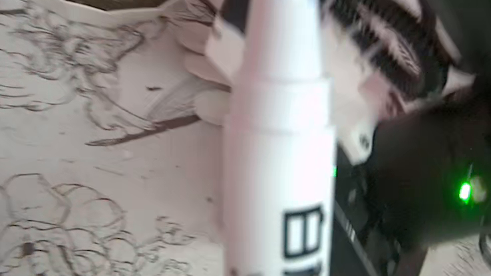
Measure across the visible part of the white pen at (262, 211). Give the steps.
Physical size ~ 1.4 cm
Opposite edges: (221, 211), (332, 213)
Apparent size = sqrt((332 - 221)**2 + (213 - 211)**2) = 111 px
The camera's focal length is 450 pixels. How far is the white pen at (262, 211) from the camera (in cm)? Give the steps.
Depth = focal length * physical size / apparent size = 450 * 1.4 / 111 = 5.7 cm
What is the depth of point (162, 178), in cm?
28.4
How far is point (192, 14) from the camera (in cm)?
35.9
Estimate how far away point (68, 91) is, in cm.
27.6
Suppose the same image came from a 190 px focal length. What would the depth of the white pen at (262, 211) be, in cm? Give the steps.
Depth = focal length * physical size / apparent size = 190 * 1.4 / 111 = 2.4 cm
